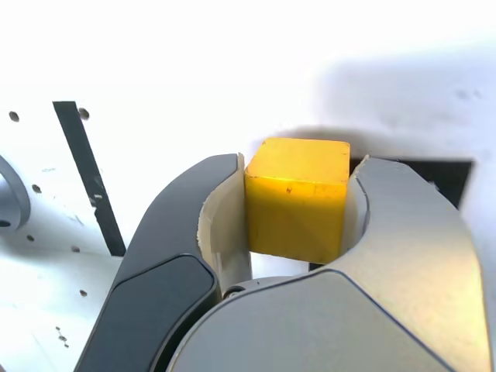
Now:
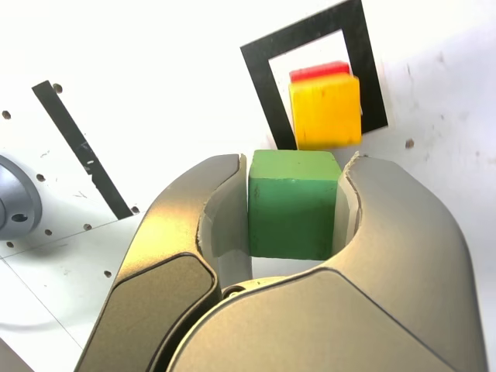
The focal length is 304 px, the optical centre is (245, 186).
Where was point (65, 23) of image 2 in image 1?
[115, 50]
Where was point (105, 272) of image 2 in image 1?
[80, 291]
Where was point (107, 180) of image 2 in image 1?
[111, 218]
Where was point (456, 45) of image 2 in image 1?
out of view
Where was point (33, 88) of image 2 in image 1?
[54, 103]
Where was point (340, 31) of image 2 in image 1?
[435, 184]
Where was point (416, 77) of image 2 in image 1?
[492, 256]
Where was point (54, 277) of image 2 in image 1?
[25, 276]
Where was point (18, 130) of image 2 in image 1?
[23, 135]
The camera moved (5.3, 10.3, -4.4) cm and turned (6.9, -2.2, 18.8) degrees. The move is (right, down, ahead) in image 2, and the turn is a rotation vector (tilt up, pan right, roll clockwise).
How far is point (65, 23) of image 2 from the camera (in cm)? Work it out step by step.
Same point in image 1: (115, 50)
Lens distortion: small
Corrected for the turn = (115, 50) rotated by (-6.9, 2.2, -18.8) degrees = (104, 137)
Shift in y = 137 - 23 = 114 px
Pixels from centre = 137 - 186 = -49 px
Depth = (focal length * move down - pixels from centre * move ahead) / shift = (304 * 10.3 - (-49) * (-4.4)) / 114 = (3131.2 - 215.6) / 114 = 2915.6 / 114 = 25.6 cm
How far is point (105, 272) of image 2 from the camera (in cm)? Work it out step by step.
Same point in image 1: (80, 291)
Lens distortion: small
Corrected for the turn = (80, 291) rotated by (-6.9, 2.2, -18.8) degrees = (135, 380)
Shift in y = 380 - 272 = 108 px
Pixels from centre = 380 - 186 = 194 px
Depth = (focal length * move down - pixels from centre * move ahead) / shift = (304 * 10.3 - 194 * (-4.4)) / 108 = (3131.2 - (-853.6)) / 108 = 3984.8 / 108 = 36.9 cm
